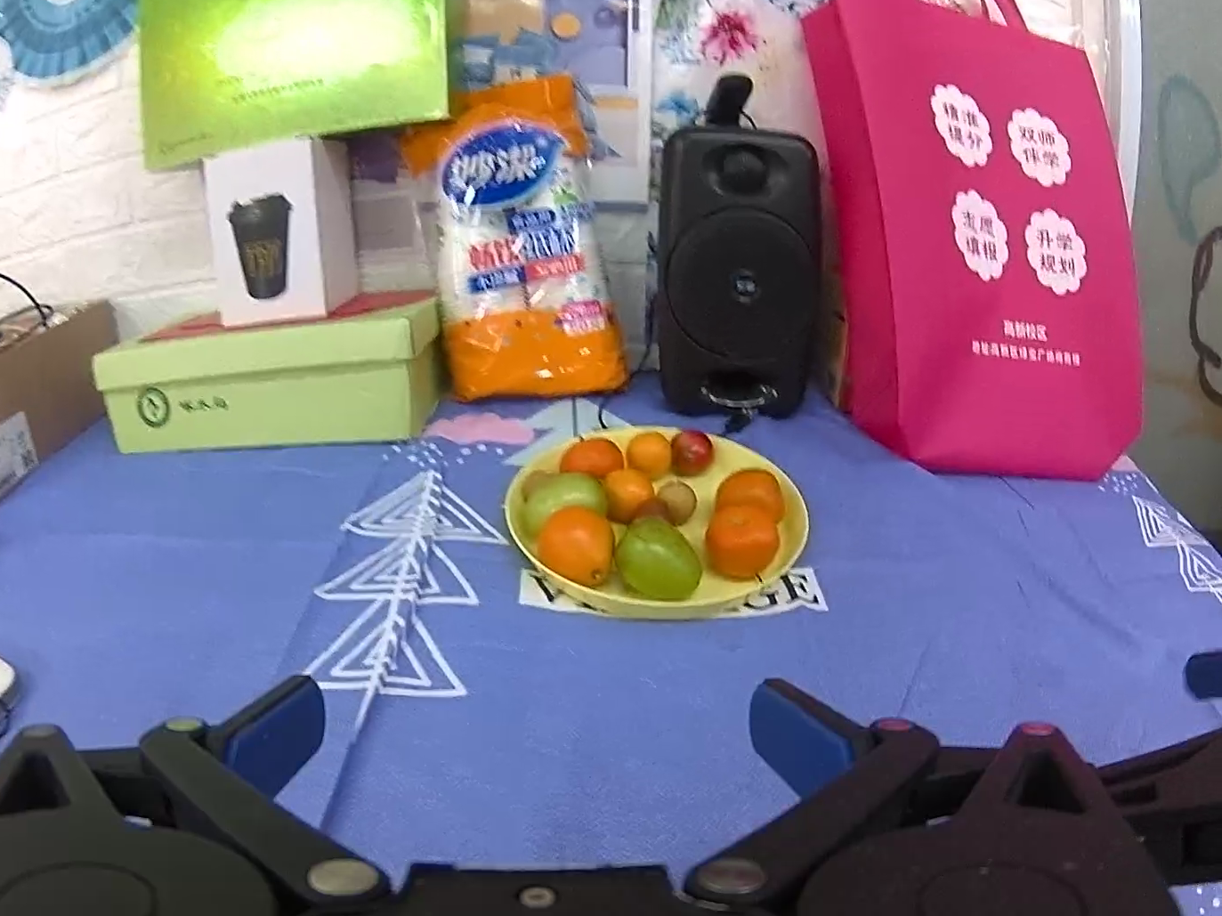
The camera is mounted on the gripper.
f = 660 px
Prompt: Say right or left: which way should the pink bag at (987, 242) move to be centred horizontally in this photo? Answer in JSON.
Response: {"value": "left"}

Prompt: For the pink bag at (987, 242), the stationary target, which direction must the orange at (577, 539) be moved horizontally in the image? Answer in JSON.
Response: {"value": "right"}

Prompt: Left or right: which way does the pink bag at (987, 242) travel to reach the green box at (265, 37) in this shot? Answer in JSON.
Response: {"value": "left"}

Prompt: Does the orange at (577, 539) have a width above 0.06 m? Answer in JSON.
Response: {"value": false}

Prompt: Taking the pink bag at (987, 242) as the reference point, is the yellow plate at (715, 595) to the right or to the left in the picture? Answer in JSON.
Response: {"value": "left"}

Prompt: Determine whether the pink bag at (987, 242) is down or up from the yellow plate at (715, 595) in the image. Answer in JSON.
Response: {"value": "up"}

